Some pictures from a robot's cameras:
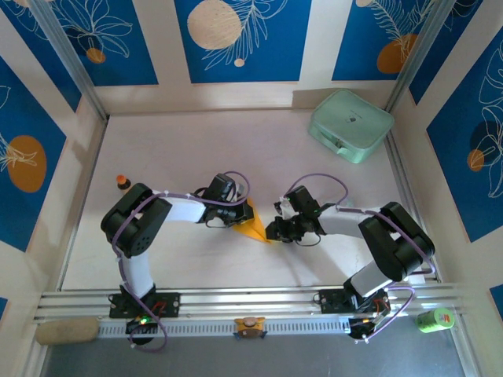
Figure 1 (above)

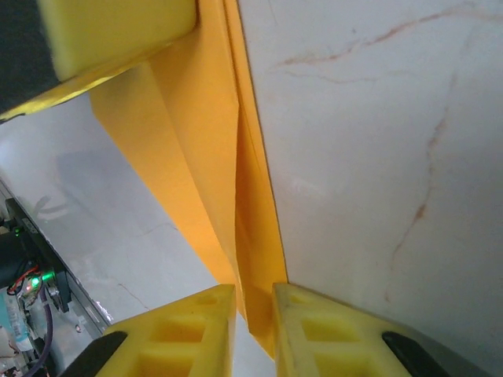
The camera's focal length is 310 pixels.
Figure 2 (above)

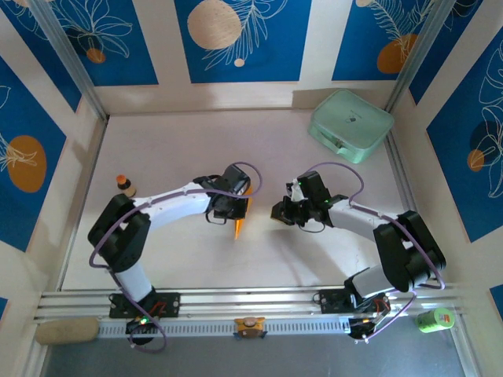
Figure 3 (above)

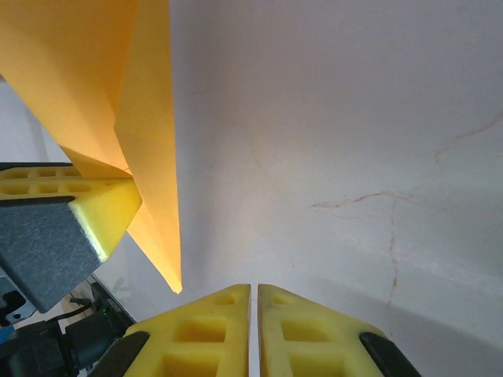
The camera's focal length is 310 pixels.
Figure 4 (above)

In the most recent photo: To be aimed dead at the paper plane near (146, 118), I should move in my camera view up.
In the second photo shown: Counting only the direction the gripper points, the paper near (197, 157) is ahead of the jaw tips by 2.9 centimeters.
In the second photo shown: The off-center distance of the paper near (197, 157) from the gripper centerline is 1.9 centimeters to the left.
